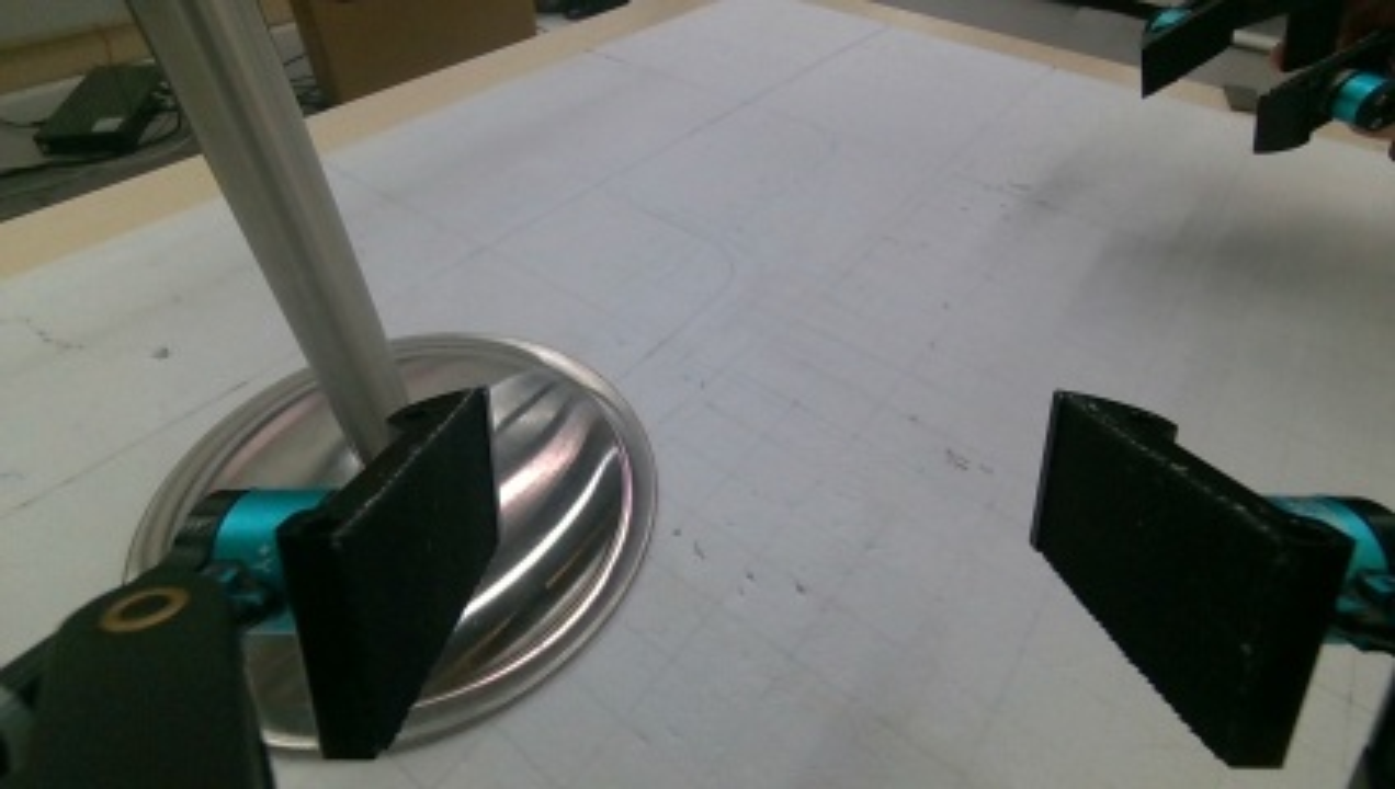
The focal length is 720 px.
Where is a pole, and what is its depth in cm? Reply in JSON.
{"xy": [271, 215], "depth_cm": 14.1}
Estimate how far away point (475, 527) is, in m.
0.094
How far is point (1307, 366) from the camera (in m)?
0.277
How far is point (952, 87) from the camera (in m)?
0.460
